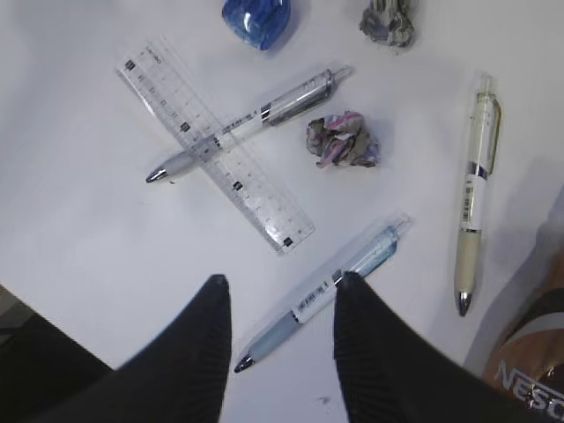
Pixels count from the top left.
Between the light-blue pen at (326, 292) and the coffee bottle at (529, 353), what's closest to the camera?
the coffee bottle
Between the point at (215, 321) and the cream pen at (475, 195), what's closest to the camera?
the point at (215, 321)
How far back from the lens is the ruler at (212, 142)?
approximately 279 millimetres
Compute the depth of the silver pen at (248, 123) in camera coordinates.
approximately 278 millimetres
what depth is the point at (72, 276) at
approximately 305 millimetres
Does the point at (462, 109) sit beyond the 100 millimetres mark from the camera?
yes
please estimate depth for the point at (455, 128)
approximately 274 millimetres
